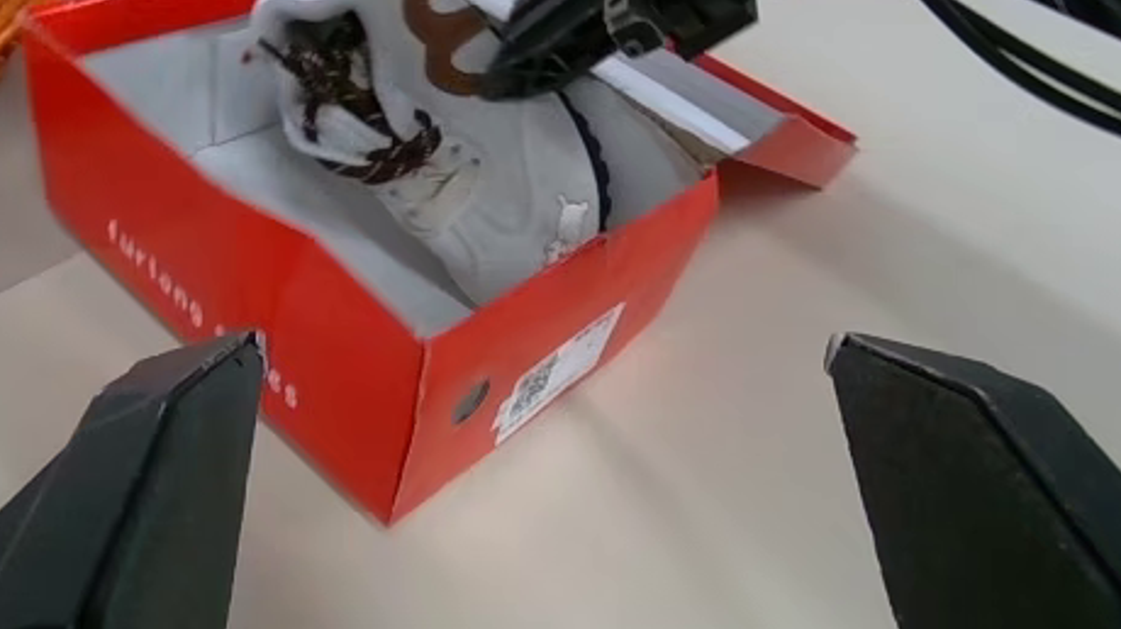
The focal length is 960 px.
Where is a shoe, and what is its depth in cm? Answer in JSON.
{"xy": [381, 47], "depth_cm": 33.1}
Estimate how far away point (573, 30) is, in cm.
29.4
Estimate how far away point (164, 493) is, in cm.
7.1
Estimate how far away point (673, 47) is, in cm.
29.9
